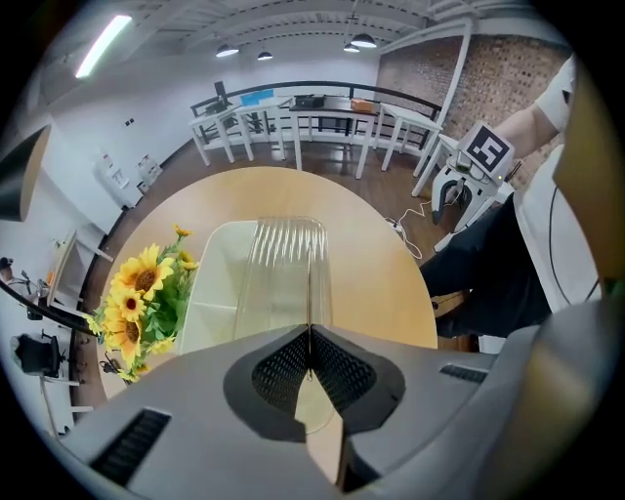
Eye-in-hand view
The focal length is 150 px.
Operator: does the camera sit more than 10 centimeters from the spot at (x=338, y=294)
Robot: yes
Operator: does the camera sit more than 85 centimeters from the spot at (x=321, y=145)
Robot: yes
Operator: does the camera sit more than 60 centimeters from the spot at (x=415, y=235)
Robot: yes
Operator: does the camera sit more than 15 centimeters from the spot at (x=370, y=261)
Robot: yes
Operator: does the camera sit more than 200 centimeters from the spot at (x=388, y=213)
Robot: no
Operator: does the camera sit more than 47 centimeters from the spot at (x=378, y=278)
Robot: no
